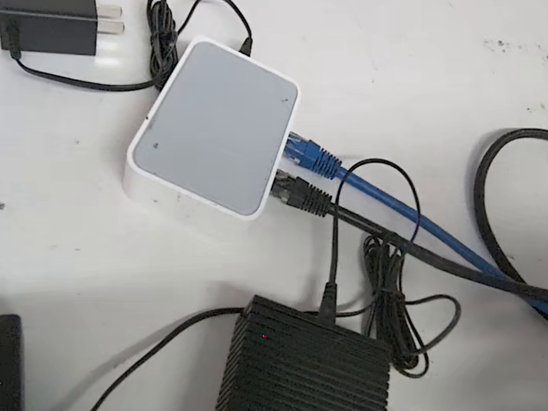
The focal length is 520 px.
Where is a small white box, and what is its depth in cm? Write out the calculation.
Position in the image: (213, 132)
Edge pixels: (150, 109), (276, 166)
Span in pixels = √((276 − 150)² + (166 − 109)²) = 138 px
Actual span ≈ 6.9 cm
Depth = focal length × actual span / span in pixels = 520 × 6.9 / 138 = 26.0 cm
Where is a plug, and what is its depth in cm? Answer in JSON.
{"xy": [53, 19], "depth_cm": 27.1}
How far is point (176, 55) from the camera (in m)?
0.30
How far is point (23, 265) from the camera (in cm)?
22.5
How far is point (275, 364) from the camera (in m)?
0.21
